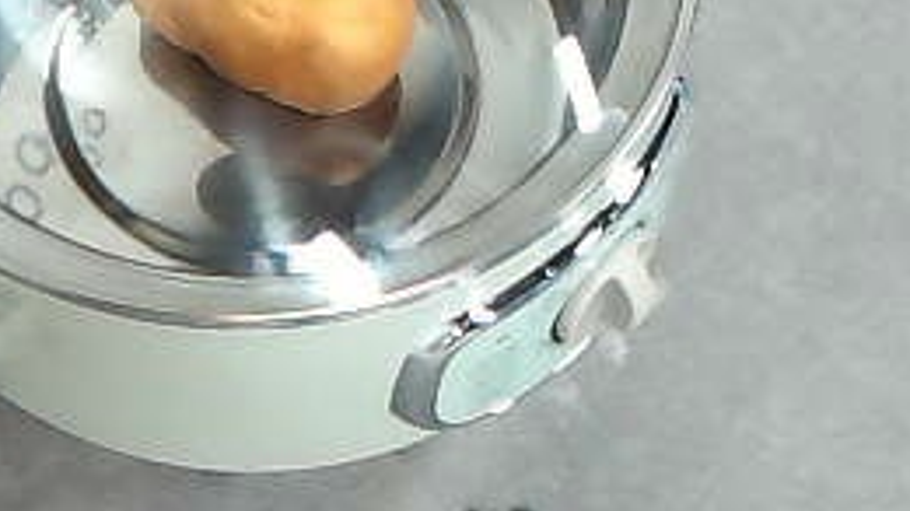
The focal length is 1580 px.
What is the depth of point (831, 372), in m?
0.527
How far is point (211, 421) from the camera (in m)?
0.423
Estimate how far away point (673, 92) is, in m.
0.413
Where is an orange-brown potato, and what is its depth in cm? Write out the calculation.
Pixel: (271, 1)
Opposite edges: (143, 14), (416, 23)
Span in pixels = √((416 − 143)² + (23 − 14)²) = 273 px
Real span ≈ 8.4 cm
Depth = focal length × real span ÷ span in pixels = 1580 × 8.4 ÷ 273 = 48.6 cm
